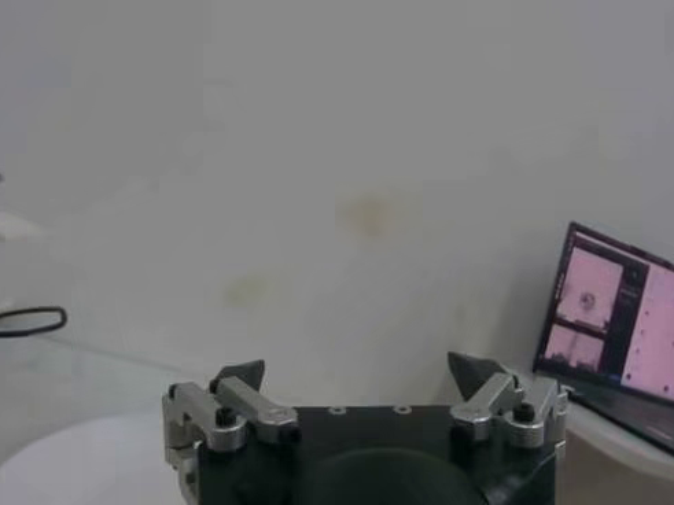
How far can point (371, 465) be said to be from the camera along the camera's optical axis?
0.130 metres

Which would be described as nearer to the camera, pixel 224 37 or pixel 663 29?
pixel 224 37

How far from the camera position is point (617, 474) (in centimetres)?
58.1

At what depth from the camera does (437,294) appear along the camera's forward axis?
772 millimetres

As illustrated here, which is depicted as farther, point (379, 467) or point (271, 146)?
point (271, 146)

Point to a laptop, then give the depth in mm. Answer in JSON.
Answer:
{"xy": [637, 323], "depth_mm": 765}

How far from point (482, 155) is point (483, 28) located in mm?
214

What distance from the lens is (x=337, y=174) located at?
730mm

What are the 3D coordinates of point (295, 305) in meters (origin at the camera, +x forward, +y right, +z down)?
(0.726, -0.066, 0.085)

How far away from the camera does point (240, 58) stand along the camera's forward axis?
0.696 metres

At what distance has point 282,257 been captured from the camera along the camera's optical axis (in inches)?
28.31

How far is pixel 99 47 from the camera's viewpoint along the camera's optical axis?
0.652 metres

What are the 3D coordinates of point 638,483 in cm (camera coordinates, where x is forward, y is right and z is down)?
(58.6, 40.0, 30.6)

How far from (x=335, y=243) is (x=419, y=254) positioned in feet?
0.475

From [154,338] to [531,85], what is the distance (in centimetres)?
75.2

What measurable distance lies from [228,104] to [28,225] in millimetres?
427

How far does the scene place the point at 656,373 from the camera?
774 millimetres

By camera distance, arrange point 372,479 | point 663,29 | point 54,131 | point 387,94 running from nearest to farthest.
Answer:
point 372,479 < point 54,131 < point 387,94 < point 663,29
